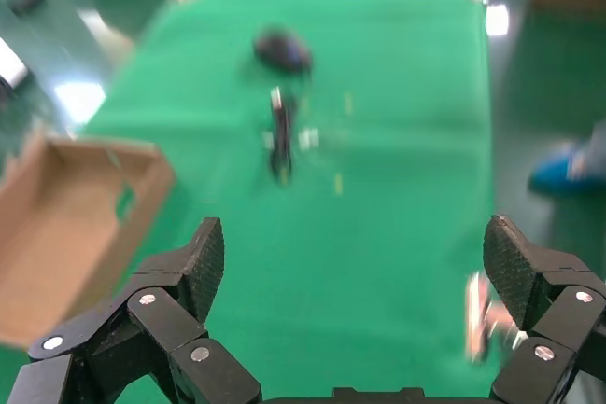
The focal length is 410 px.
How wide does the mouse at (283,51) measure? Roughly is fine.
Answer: about 6 cm
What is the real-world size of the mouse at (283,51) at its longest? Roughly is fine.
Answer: about 9 cm
